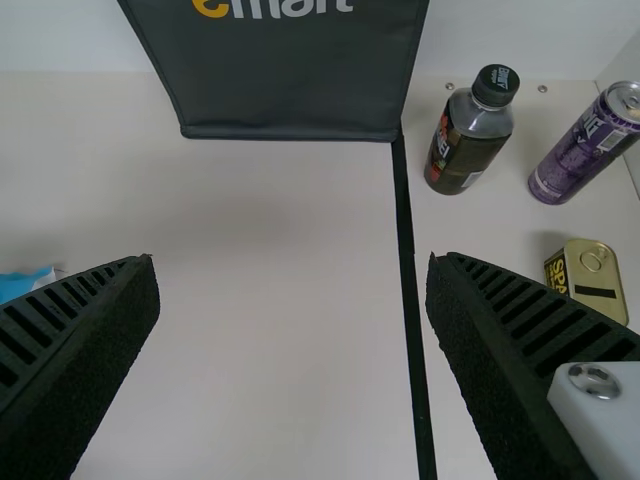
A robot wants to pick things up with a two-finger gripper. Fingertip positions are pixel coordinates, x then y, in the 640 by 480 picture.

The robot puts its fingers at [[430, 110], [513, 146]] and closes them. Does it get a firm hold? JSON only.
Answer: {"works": false, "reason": "misses"}

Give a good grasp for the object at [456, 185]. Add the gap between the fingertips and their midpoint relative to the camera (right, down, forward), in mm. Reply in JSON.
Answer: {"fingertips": [[450, 79], [529, 115]], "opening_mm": 86, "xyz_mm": [171, -144, 396]}

